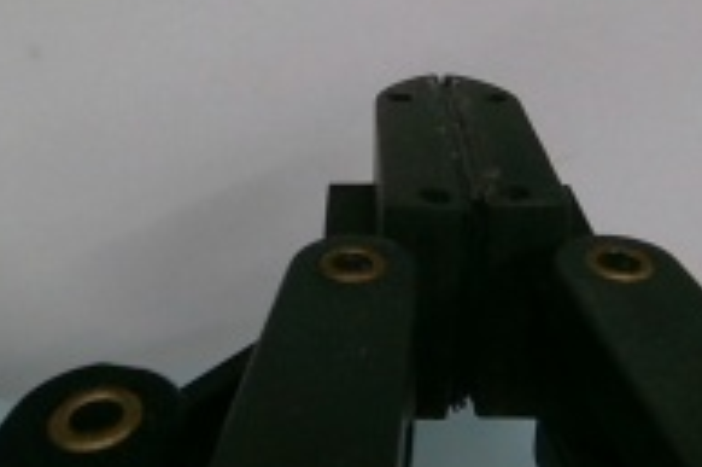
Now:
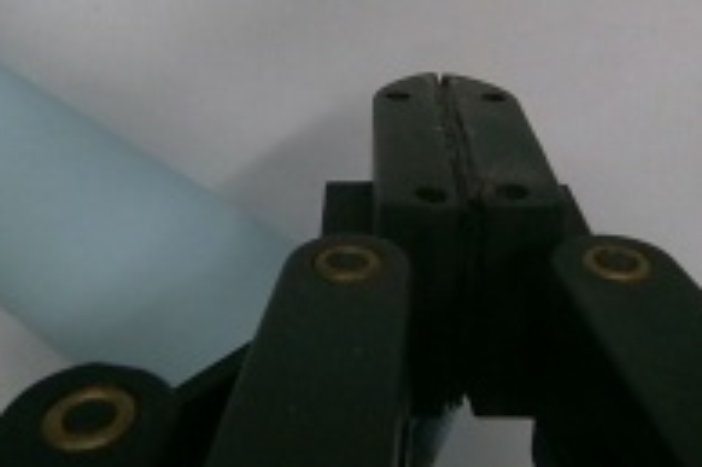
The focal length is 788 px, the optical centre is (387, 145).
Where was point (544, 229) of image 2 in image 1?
on the gripper
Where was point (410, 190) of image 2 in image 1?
on the gripper
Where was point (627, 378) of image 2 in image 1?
on the gripper
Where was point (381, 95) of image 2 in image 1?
on the gripper
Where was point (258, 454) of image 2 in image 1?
on the gripper
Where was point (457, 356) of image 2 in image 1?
on the gripper
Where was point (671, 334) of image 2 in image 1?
on the gripper
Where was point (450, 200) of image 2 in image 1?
on the gripper
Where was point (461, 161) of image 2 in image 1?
on the gripper
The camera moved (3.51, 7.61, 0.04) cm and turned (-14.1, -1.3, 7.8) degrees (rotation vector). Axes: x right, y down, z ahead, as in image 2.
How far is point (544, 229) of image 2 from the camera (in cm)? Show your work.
Same point in image 1: it moves with the camera, so can't triangulate
Depth ≈ 8.0 cm
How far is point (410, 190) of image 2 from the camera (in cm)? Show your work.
Same point in image 1: it moves with the camera, so can't triangulate
Depth ≈ 8.1 cm
